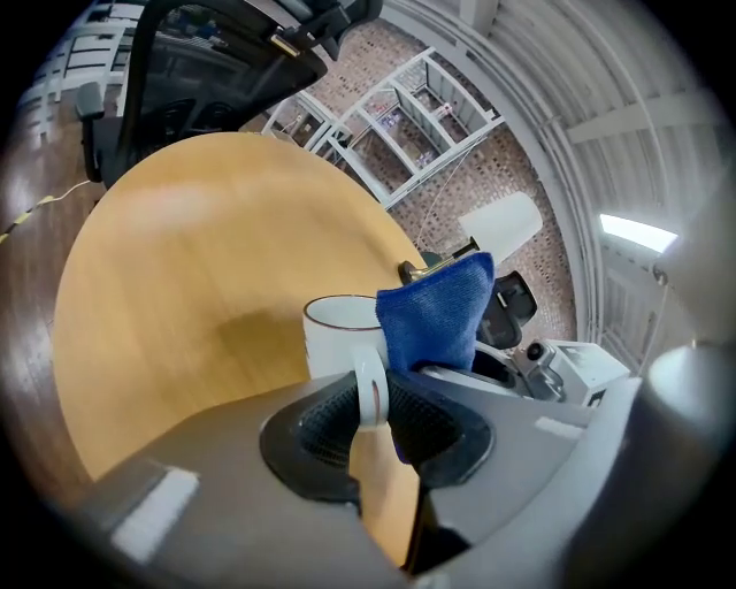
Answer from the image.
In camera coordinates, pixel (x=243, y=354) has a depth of 12.0cm.
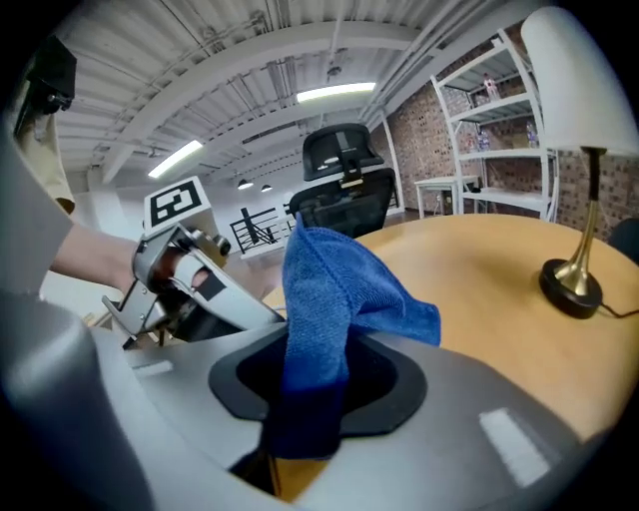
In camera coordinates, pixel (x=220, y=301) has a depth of 10.9cm.
